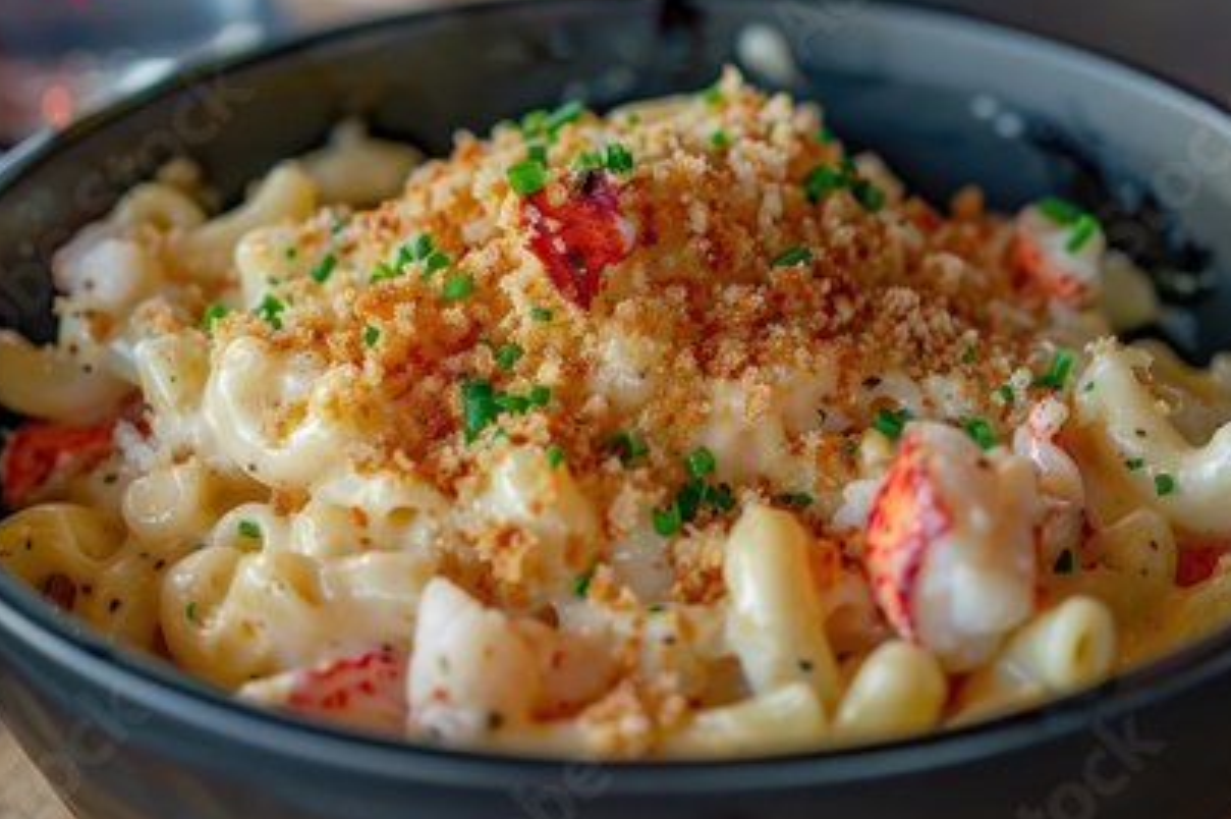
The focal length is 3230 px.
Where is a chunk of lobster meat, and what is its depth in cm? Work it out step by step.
Location: (954, 545)
Edges: (942, 423), (960, 670)
Apparent size = √((960 - 942)² + (670 - 423)²) = 248 px
Real size ≈ 3.0 cm
Depth = focal length · real size / apparent size = 3230 · 3.0 / 248 = 39.1 cm
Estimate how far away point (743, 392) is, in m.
0.42
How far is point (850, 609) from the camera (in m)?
0.41
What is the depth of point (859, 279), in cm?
45.4
